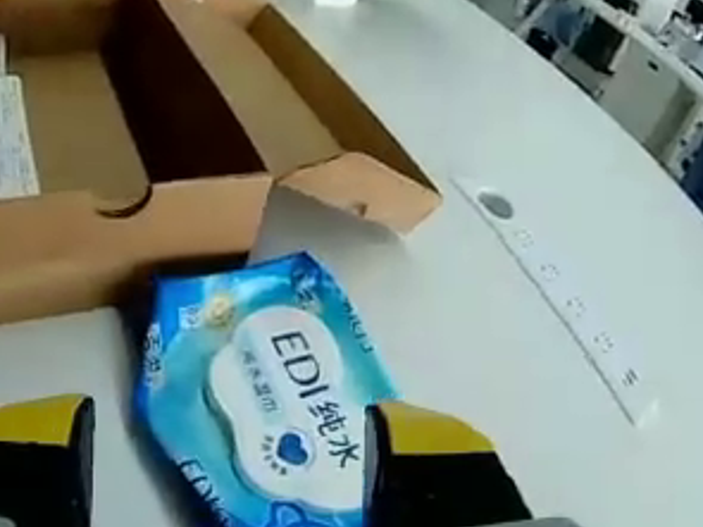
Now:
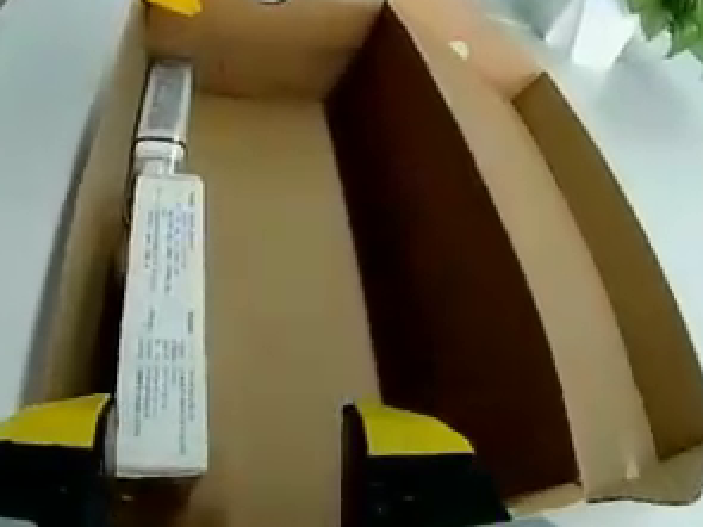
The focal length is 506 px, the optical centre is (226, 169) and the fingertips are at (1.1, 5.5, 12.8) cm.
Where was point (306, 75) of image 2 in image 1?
[83, 29]
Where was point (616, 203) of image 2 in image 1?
[327, 76]
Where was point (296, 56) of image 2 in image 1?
[75, 16]
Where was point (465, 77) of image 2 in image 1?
[201, 14]
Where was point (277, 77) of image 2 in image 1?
[62, 32]
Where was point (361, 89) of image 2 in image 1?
[123, 35]
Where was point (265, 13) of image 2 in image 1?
out of view
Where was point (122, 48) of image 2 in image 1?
out of view
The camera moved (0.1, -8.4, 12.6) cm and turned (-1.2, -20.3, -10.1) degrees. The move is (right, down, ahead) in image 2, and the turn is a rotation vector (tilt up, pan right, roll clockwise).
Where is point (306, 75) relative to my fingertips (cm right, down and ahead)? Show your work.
Match in image 1: (83, 29)
Lens distortion: too large to triangulate
Depth by eye ≈ 33.7 cm
Right of the camera ≈ 5.4 cm
Down from the camera ≈ -6.4 cm
From the fingertips = (right, down, depth) − fingertips = (5.4, -6.4, 33.7) − (1.1, 5.5, 12.8) = (4.3, -11.9, 20.9) cm
Between the fingers? no
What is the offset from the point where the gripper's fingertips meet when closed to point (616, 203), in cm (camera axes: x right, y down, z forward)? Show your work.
Match in image 1: (327, 76)
Lens distortion: too large to triangulate
Depth by eye ≈ 24.9 cm
Right of the camera ≈ 24.6 cm
Down from the camera ≈ 2.2 cm
From the fingertips = (right, down, depth) − fingertips = (24.6, 2.2, 24.9) − (1.1, 5.5, 12.8) = (23.5, -3.3, 12.1) cm
Between the fingers? no
